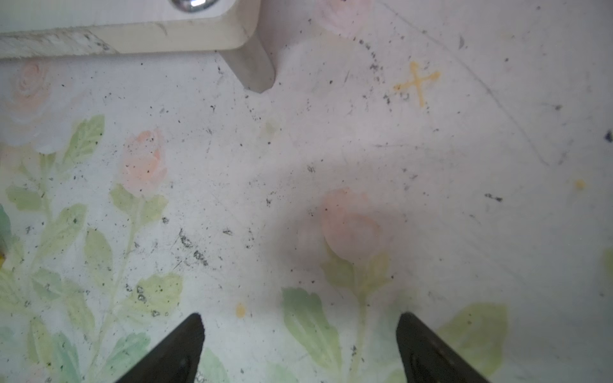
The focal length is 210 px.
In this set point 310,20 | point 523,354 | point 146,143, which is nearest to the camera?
point 523,354

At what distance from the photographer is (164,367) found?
0.219 feet

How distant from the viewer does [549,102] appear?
0.115 m

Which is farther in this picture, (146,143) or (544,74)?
(146,143)

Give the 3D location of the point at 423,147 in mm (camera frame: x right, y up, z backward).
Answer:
(72, 30, -126)

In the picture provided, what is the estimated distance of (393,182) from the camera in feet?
0.419

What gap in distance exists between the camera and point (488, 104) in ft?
0.395

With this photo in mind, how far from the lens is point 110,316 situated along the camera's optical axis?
6.37 inches

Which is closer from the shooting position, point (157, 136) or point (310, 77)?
point (310, 77)

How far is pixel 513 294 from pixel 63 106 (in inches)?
13.74

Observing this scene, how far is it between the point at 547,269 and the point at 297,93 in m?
0.168

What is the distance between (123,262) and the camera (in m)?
0.163

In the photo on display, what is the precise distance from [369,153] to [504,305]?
0.104m

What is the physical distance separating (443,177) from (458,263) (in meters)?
0.045

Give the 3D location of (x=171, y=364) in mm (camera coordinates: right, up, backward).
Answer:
(-42, -49, -70)

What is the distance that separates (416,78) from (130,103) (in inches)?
8.26

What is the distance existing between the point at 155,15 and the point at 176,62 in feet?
0.288

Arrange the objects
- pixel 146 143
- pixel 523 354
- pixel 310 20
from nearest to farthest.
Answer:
pixel 523 354 < pixel 310 20 < pixel 146 143

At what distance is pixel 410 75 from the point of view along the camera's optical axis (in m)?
0.130

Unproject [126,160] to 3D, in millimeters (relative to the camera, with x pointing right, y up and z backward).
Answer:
(-137, 31, -168)

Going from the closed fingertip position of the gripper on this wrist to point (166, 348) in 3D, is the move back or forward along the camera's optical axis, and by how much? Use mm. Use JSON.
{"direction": "back", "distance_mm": 22}

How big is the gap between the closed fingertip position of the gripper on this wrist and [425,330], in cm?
5.0

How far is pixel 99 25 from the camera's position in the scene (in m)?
0.095

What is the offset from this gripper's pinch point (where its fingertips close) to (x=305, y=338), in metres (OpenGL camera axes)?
(0.004, -0.028, -0.038)

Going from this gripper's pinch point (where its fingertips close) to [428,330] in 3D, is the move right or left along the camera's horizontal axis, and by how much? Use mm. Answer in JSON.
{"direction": "right", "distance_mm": 48}

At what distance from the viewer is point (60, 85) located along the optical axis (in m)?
0.188
